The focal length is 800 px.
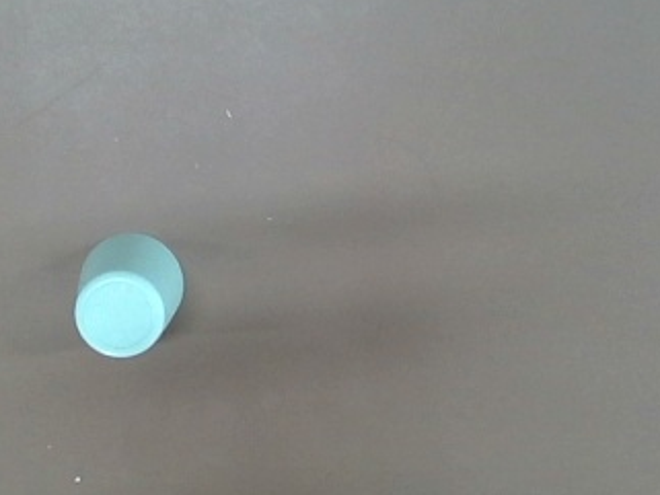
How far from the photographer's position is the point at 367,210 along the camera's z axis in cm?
57.9

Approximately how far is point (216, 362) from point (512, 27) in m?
0.316

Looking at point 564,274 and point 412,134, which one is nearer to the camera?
point 412,134

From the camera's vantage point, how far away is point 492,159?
584 millimetres

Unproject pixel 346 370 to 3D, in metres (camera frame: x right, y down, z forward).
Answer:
(0.011, 0.092, 0.600)

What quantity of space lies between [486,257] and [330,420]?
0.546 feet

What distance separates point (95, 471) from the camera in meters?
0.587

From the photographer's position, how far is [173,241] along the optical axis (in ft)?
1.845

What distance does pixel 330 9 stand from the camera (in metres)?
0.547

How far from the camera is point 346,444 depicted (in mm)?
612

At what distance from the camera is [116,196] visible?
1.804 feet

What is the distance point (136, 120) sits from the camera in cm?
54.2

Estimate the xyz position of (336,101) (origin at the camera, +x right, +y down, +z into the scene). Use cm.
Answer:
(0.3, -10.2, 56.0)

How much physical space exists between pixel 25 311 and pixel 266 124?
22.0 centimetres

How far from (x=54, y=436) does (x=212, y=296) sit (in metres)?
0.162

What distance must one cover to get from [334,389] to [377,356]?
0.133 ft

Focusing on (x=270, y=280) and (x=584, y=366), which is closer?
(x=270, y=280)

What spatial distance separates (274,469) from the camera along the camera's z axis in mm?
607

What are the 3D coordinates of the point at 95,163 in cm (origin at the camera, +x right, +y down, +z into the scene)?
(-16.5, -5.9, 54.3)

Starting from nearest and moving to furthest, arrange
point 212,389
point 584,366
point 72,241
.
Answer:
point 72,241
point 212,389
point 584,366

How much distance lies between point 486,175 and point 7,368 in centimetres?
37.5

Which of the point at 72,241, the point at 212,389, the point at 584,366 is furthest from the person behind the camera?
the point at 584,366

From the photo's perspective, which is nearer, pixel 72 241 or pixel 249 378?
pixel 72 241
